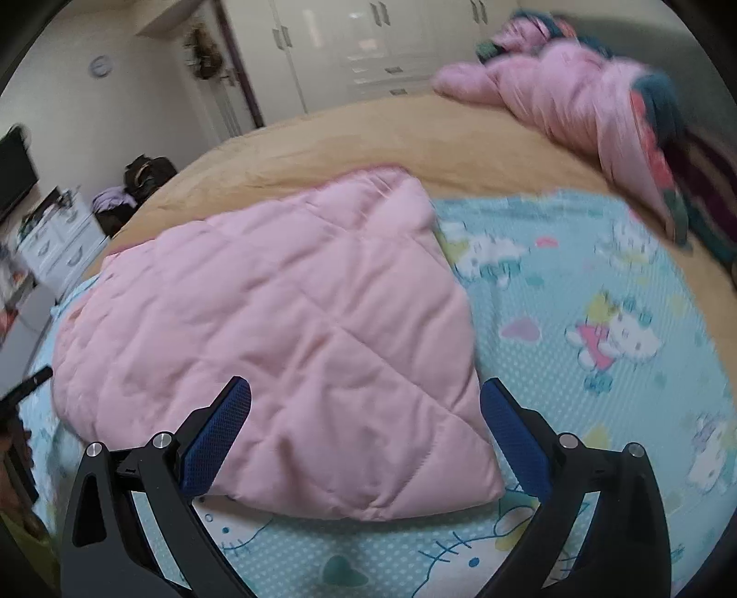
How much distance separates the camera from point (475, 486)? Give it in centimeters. Approx. 11.1 cm
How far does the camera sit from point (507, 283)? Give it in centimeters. Approx. 24.4 cm
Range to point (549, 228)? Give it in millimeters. Approx. 283 mm
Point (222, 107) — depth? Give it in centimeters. Approx. 217.7 cm
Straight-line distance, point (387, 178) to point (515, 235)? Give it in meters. Approx. 0.159 m
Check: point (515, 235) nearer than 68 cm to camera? Yes
